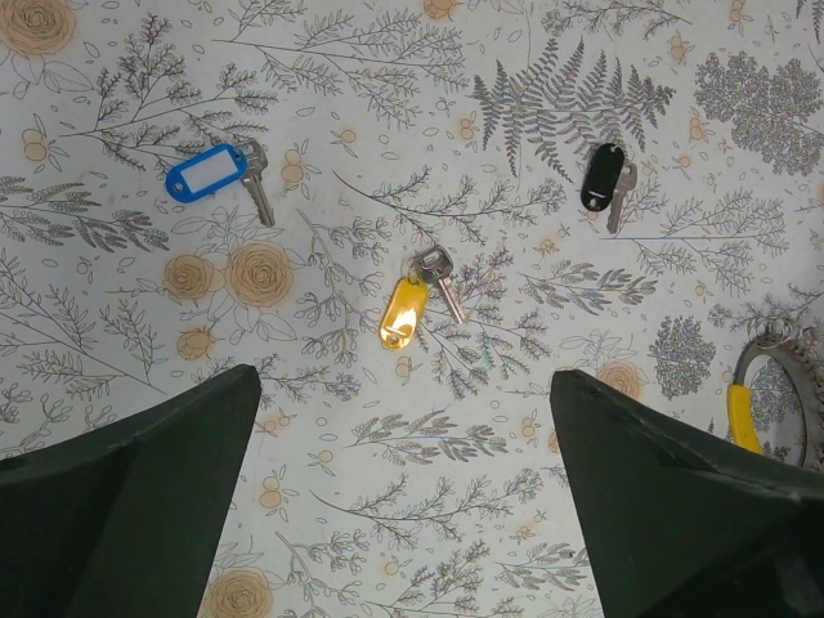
Someone named the side of the yellow key @ (x=407, y=303) that the yellow strip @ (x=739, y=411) is on and got it right. Which side did they name, left or right? right
Taking horizontal pixel position as a number rising toward the right, does the yellow key @ (x=407, y=303) score higher than the yellow strip? no
